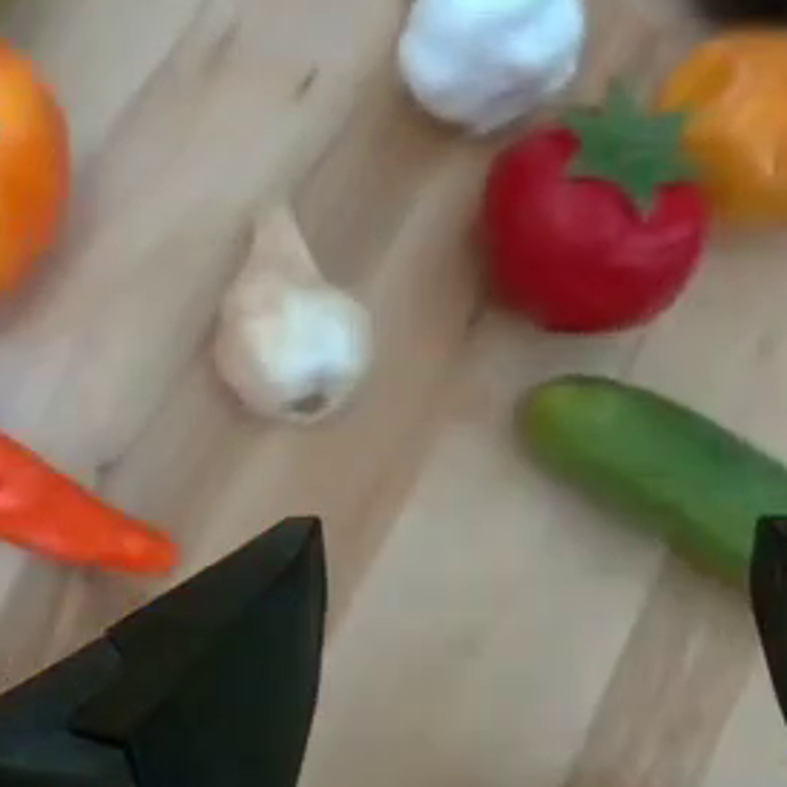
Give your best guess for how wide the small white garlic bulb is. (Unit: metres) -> 0.042
